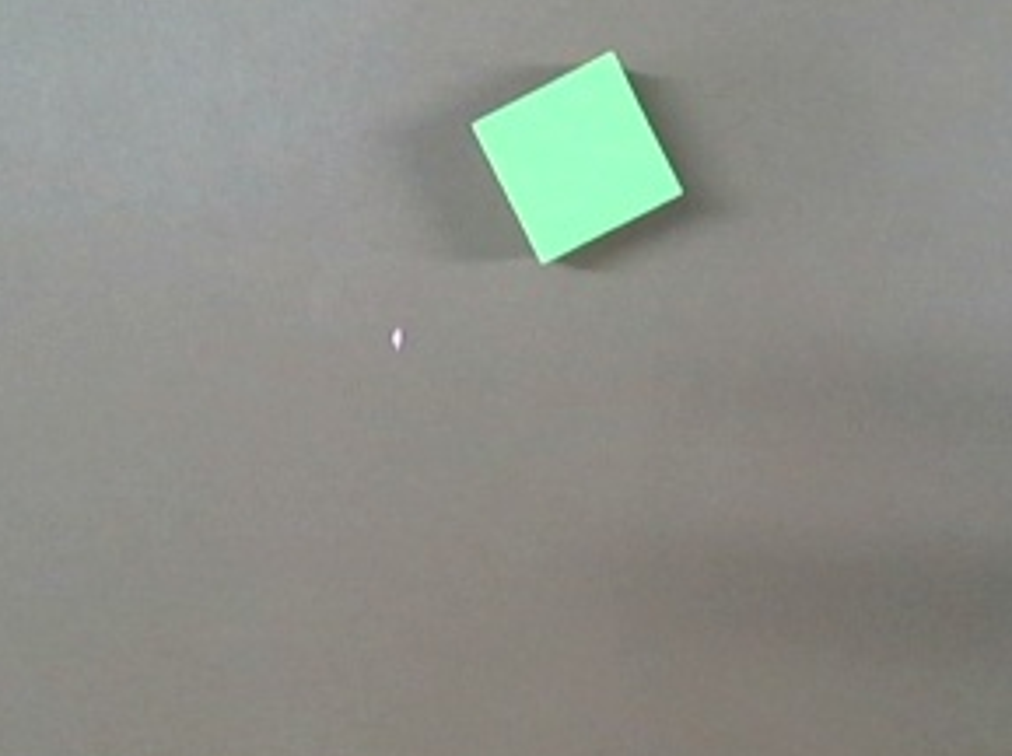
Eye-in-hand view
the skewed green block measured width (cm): 6.4
